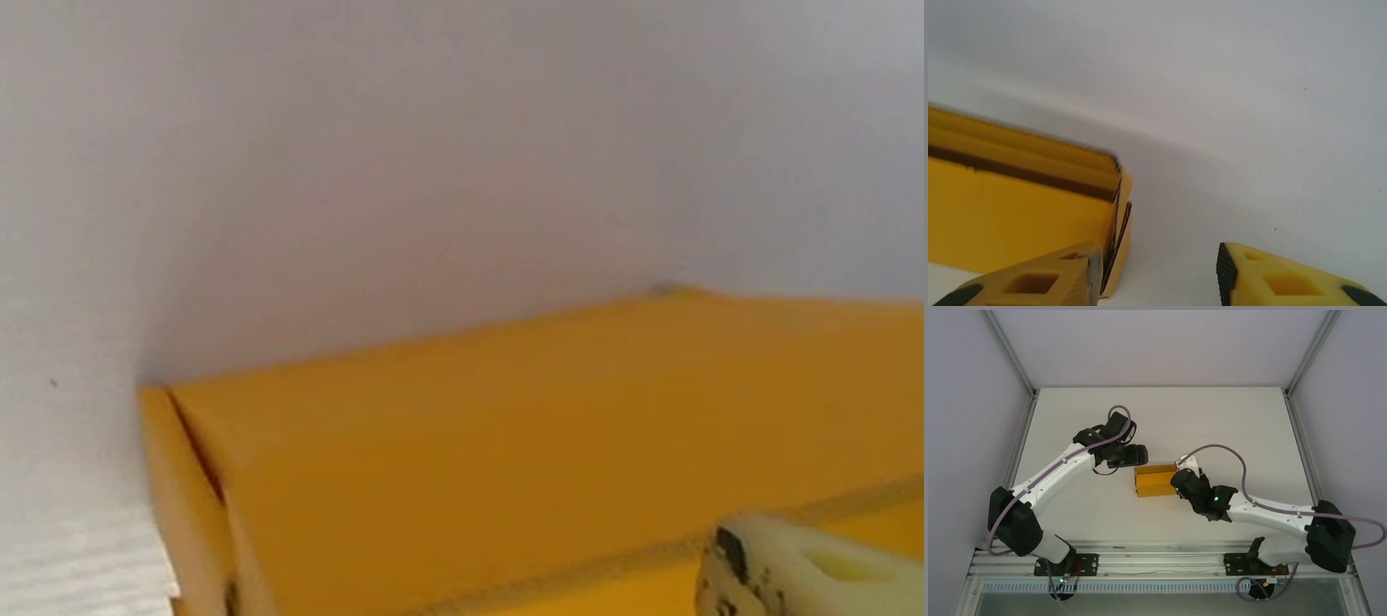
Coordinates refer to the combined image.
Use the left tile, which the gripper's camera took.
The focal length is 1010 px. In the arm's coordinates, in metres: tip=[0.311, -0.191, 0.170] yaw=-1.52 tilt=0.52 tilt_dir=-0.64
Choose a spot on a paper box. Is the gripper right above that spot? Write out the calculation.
Paper box: at (614, 481)
Spot straight below the gripper: (120, 304)
Gap right in the image ≈ 0.067 m
Gap up in the image ≈ -0.017 m
Image right, in the arm's axes = (cos(yaw), sin(yaw)) = (cos(-1.52), sin(-1.52)) = (0.051, -0.999)
Image up, in the arm's axes = (-sin(yaw), cos(yaw)) = (0.999, 0.051)
Move = gap right × image right + gap up × image up = 0.067 × (0.051, -0.999) + (-0.017) × (0.999, 0.051) = (-0.014, -0.068) m
Target = tip + move = (0.311, -0.191) + (-0.014, -0.068) = (0.297, -0.259) m
Distance to move = √((-0.014)² + (-0.068)²) = 0.069 m
Lined up (within 0.02 m)? 0.069 ≥ 0.02, so no
